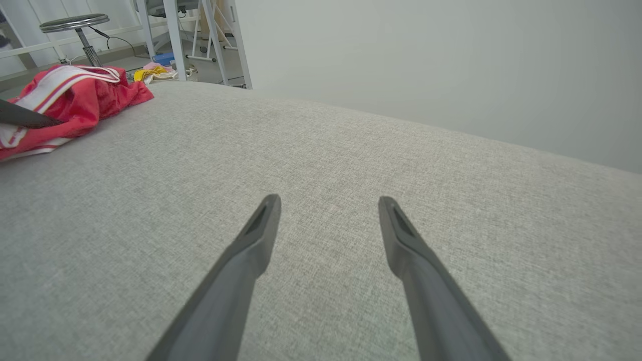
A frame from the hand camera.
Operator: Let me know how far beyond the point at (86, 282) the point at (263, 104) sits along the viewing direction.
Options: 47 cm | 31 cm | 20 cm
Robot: 20 cm
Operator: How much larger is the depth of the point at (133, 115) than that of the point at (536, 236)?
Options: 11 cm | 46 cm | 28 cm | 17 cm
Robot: 17 cm
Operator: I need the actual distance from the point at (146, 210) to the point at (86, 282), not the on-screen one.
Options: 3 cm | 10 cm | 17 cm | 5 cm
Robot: 5 cm
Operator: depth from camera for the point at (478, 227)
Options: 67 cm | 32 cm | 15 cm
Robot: 15 cm
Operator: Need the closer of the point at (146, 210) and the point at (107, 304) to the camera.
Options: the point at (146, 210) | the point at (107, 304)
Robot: the point at (107, 304)
